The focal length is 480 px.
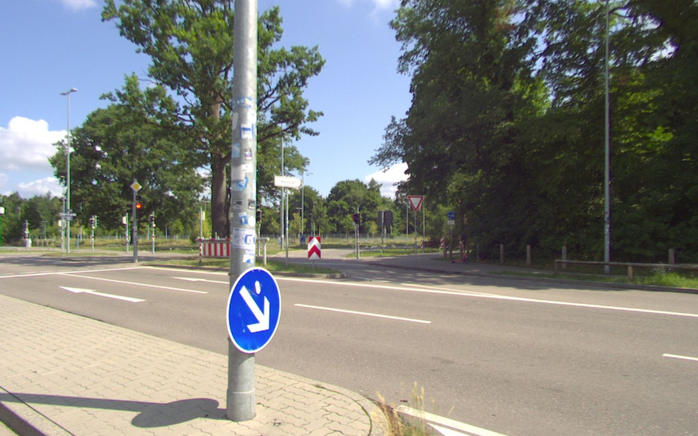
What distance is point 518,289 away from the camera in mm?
13118

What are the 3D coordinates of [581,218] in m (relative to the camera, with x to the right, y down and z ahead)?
(10.42, 0.01, 22.24)

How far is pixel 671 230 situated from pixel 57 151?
233 feet

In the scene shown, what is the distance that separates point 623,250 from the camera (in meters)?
19.6

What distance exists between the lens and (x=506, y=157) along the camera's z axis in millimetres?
23976

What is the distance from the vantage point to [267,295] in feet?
38.1

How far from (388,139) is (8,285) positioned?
17.5 meters

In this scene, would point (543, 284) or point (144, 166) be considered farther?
point (144, 166)

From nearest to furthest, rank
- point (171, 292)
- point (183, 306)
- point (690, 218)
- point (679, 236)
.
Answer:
point (183, 306)
point (171, 292)
point (679, 236)
point (690, 218)

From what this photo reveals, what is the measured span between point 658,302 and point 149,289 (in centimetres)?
1242

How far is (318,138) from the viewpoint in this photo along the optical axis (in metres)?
30.3

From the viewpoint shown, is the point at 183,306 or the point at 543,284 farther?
the point at 543,284

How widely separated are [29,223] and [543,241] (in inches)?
2872

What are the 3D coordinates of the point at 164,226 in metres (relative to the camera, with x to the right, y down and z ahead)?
(-26.09, 1.21, 67.34)

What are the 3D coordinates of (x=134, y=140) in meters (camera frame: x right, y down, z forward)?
(-28.54, -9.94, 63.42)

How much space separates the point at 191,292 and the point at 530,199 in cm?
1661

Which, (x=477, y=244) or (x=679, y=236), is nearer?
(x=679, y=236)

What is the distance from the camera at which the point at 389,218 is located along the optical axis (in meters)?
69.1

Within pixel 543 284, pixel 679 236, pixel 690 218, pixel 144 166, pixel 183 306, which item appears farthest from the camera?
pixel 144 166

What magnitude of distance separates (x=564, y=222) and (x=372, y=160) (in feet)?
32.3

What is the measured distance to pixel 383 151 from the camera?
26312mm

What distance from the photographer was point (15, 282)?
15913 millimetres

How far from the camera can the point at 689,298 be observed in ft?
37.0
